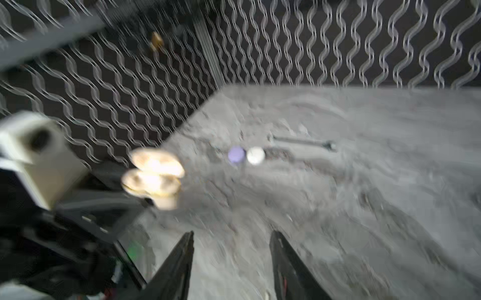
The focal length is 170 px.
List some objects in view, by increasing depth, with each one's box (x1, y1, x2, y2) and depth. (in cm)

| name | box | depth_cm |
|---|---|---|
| white round object | [247, 147, 266, 165] | 44.2 |
| purple round object | [228, 146, 246, 164] | 47.2 |

